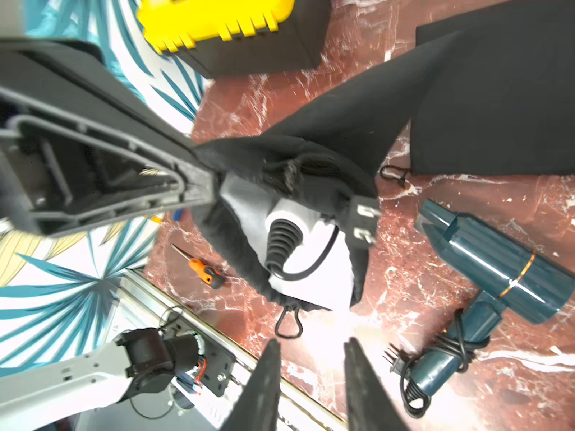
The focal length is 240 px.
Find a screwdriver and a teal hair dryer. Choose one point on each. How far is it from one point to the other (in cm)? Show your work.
Screwdriver: at (210, 276), depth ≈ 47.6 cm
Teal hair dryer: at (521, 282), depth ≈ 24.6 cm
Offset in the image plane ≈ 41.5 cm
Depth offset = 47.6 - 24.6 = 23.0 cm
Distance = sqrt(offset in the image plane^2 + depth offset^2) = sqrt(41.5^2 + 23.0^2) = 47.4 cm
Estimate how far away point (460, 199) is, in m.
0.341
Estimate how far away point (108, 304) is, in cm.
62.9
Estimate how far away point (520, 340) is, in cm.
28.7
